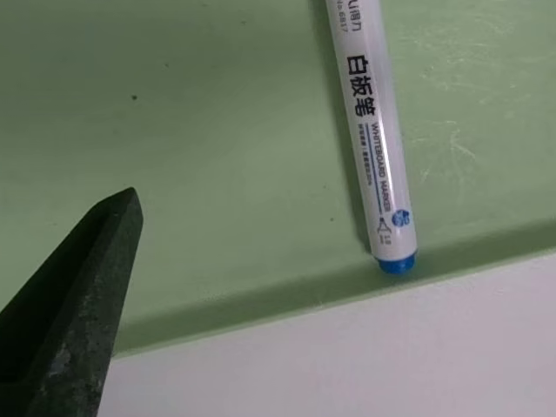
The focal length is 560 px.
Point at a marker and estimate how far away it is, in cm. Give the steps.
Position in the image: (374, 112)
Edges: (343, 94), (392, 87)
Apparent size = sqrt((392 - 343)^2 + (94 - 87)^2) = 49 px
True size ≈ 1.5 cm
Depth = focal length * true size / apparent size = 560 * 1.5 / 49 = 17.1 cm
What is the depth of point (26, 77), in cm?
16.9
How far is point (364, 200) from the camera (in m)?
0.191
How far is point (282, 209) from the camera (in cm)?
19.8
